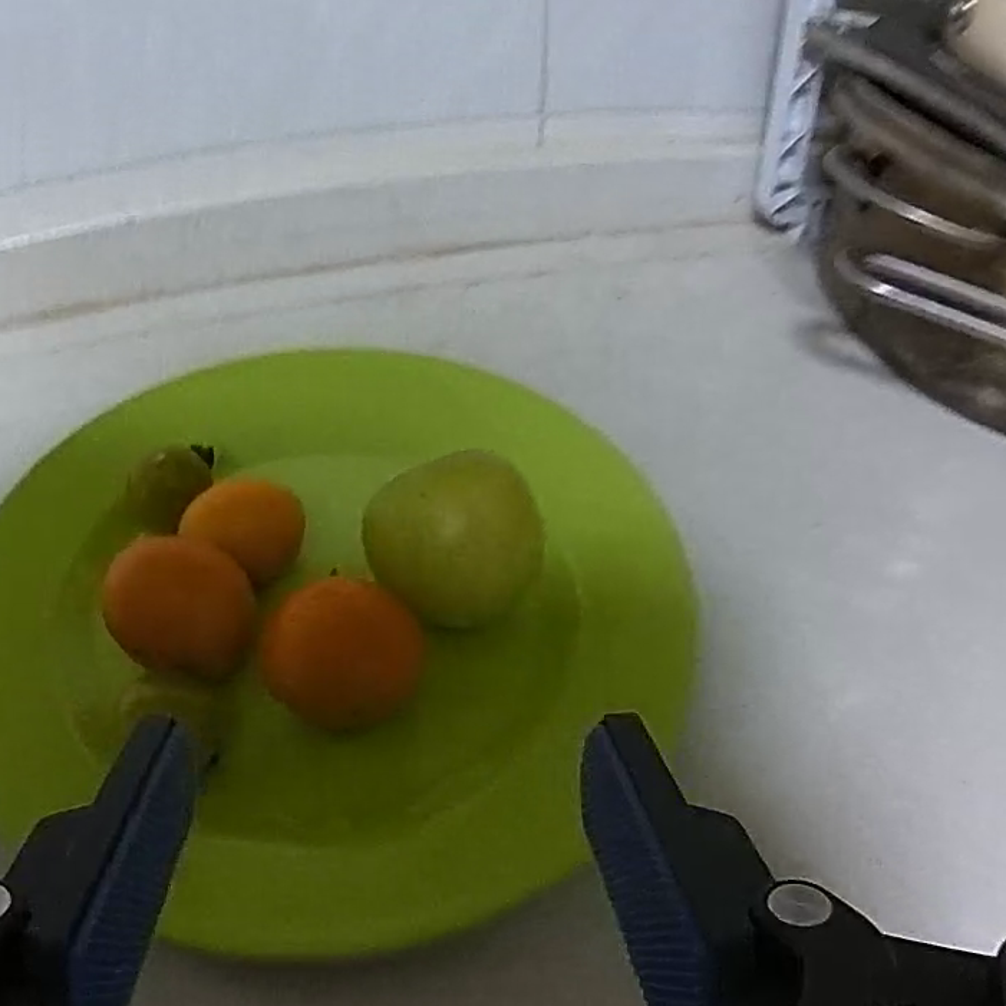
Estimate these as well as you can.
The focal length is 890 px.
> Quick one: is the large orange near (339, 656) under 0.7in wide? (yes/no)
No
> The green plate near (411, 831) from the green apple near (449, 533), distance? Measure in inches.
3.0
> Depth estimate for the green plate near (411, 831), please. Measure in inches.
8.0
